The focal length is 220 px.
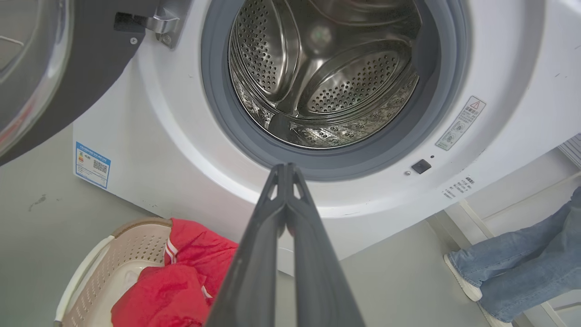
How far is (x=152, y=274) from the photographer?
0.375 m

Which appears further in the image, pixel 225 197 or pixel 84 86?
pixel 225 197

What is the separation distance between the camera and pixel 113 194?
0.490 m

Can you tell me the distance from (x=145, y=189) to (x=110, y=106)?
0.602 ft

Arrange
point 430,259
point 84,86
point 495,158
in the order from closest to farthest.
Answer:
point 84,86, point 495,158, point 430,259

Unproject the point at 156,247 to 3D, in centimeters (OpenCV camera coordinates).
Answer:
(-26.0, 17.2, 43.0)

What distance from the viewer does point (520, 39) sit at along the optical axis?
23.5 cm

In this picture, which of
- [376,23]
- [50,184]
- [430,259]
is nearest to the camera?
[50,184]

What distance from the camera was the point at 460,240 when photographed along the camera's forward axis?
143.8 centimetres

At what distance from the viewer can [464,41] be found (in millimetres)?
246

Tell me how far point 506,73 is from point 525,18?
61 millimetres

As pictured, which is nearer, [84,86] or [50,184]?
[84,86]

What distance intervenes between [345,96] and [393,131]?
387 millimetres

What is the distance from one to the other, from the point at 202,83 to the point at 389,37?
52.7 centimetres

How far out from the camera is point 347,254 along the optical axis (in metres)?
0.513

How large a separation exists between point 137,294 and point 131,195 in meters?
0.203

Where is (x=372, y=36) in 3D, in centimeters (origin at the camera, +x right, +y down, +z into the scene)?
(22.1, -33.0, 60.1)

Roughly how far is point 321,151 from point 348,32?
37.6 cm

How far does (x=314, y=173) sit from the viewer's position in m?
0.397

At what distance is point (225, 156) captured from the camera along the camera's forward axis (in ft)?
1.308

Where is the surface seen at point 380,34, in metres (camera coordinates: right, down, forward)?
(0.240, -0.334, 0.595)

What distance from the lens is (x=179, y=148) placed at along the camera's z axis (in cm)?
37.2
